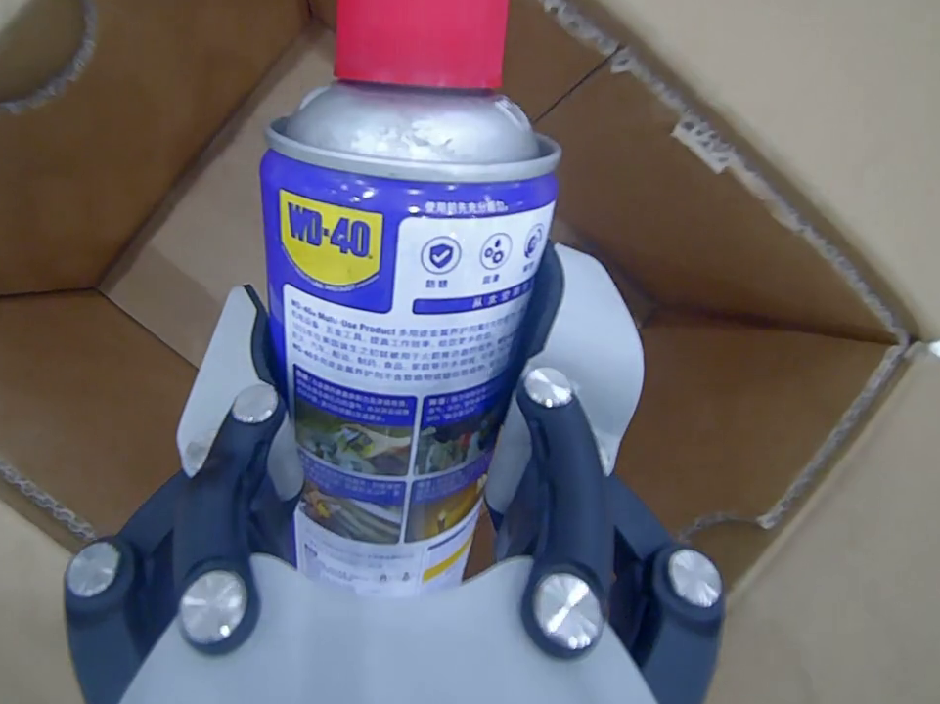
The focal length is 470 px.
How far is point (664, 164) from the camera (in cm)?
17.8
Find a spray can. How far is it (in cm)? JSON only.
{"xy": [406, 229], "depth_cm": 7.7}
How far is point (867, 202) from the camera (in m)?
0.141
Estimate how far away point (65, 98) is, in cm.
16.5
